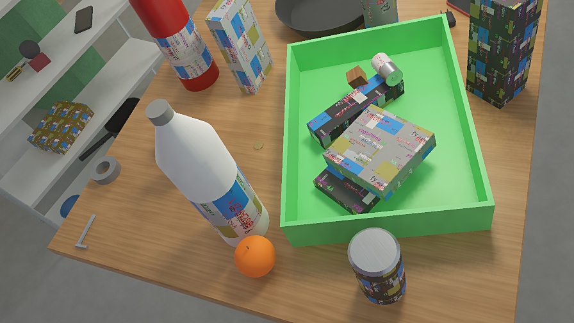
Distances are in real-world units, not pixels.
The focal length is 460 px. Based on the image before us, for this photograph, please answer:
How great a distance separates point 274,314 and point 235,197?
18.8 cm

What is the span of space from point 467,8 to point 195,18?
65.3 cm

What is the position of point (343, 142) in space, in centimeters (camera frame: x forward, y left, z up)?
(76.5, -9.4, 3.1)

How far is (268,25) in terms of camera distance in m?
1.086

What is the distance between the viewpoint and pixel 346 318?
66.3 centimetres

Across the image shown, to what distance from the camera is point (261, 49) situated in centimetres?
94.9

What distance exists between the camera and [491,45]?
0.704m

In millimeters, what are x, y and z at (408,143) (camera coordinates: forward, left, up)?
(717, -188, 27)

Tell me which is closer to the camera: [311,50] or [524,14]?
[524,14]

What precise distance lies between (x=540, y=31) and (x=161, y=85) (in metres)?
0.792

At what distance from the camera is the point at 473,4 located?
0.679 metres

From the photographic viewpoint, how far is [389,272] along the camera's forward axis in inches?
22.29

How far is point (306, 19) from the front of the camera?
1.055 m

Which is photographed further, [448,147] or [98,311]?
[98,311]

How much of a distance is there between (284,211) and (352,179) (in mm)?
128

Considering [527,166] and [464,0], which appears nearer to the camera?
[527,166]

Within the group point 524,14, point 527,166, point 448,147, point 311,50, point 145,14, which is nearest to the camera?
point 524,14

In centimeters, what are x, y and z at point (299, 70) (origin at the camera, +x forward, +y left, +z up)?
(96.3, -2.6, 19.0)

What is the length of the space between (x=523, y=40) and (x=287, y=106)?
1.257ft

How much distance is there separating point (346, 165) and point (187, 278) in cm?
32.3

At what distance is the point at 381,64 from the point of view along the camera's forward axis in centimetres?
82.3

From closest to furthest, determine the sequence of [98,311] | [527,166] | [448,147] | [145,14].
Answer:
1. [527,166]
2. [448,147]
3. [145,14]
4. [98,311]

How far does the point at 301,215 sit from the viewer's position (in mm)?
775
